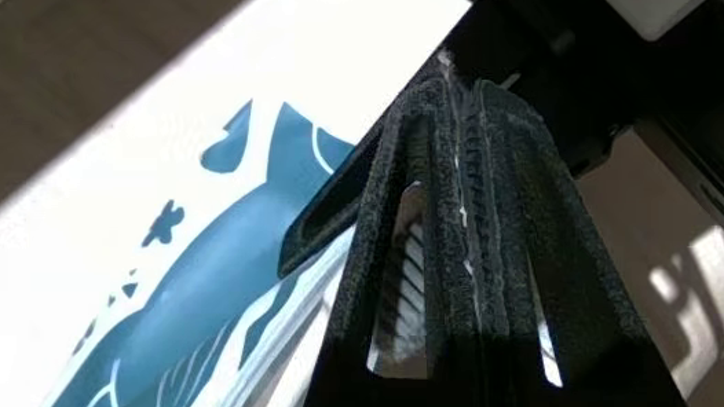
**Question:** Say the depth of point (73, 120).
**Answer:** 320 millimeters

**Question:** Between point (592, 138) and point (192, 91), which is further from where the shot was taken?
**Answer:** Point (192, 91)

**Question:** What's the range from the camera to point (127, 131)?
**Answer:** 319 millimeters

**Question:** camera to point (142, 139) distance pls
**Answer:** 317 millimeters

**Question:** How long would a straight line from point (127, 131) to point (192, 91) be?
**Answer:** 27 millimeters

